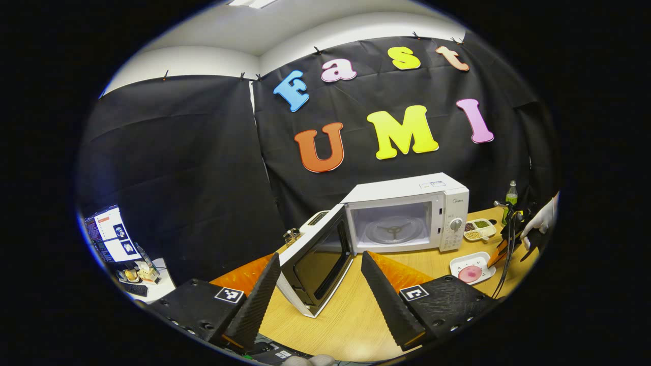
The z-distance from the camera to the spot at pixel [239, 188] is 885 mm.
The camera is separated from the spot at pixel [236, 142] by 880 mm.
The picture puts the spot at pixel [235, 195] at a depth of 866 mm.
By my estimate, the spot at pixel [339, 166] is 894 mm from the camera.
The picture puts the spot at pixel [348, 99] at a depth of 804 mm.
